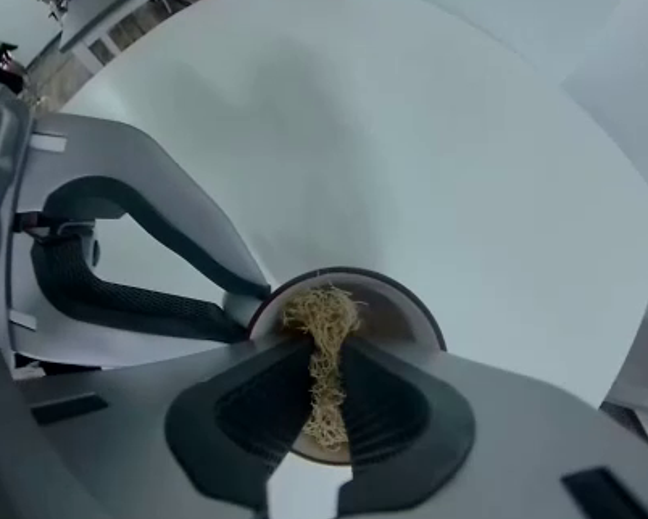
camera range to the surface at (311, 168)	8 inches
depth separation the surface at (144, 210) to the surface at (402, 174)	5 inches
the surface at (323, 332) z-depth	4 inches
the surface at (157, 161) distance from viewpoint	3 inches
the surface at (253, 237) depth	8 inches
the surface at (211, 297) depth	8 inches
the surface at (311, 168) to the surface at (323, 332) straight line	6 inches
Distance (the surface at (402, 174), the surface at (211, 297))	8 inches
